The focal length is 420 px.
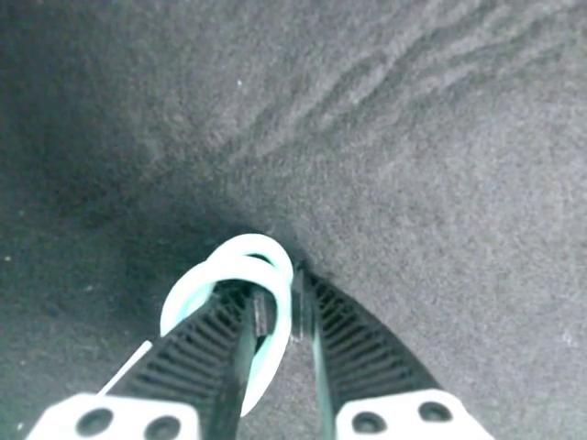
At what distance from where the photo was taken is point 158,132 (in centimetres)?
12.5

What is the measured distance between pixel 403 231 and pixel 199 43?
3.38 inches

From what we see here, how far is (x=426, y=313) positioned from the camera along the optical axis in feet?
0.491

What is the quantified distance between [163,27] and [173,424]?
9.9 cm

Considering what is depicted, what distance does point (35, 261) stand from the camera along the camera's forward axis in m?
0.138

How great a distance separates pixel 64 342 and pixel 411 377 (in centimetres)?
12.3

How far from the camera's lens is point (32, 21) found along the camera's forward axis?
0.377ft

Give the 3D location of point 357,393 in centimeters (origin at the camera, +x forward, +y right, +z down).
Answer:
(8.4, 1.3, 3.6)

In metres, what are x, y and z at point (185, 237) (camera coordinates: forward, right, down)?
(0.137, -0.035, 0.008)

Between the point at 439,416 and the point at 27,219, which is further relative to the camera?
the point at 27,219

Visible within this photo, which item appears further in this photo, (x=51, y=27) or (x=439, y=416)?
(x=51, y=27)

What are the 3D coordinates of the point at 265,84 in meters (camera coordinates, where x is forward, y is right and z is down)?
(0.120, -0.008, -0.038)

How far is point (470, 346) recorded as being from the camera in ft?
0.502

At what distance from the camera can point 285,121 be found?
12.4 centimetres

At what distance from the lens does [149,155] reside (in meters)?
0.127

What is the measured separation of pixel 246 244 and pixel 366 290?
47mm

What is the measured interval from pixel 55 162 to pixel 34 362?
0.077m

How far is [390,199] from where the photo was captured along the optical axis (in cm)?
13.5

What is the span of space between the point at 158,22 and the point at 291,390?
0.132m

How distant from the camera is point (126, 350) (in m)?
0.150

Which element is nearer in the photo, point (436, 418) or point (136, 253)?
point (436, 418)
